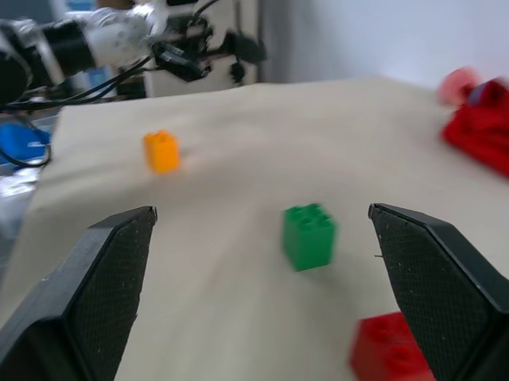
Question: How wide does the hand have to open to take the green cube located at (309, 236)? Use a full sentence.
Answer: The real width of the green cube located at (309, 236) is roughly 4.1 centimetres.

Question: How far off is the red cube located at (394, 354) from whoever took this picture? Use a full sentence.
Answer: From the lens, the red cube located at (394, 354) is about 14.3 centimetres away.

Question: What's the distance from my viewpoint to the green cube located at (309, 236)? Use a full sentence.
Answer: The camera sees the green cube located at (309, 236) at a depth of 22.4 centimetres.

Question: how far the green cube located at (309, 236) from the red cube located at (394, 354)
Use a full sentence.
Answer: Taking depth into account, the green cube located at (309, 236) and the red cube located at (394, 354) are 9.5 centimetres apart.

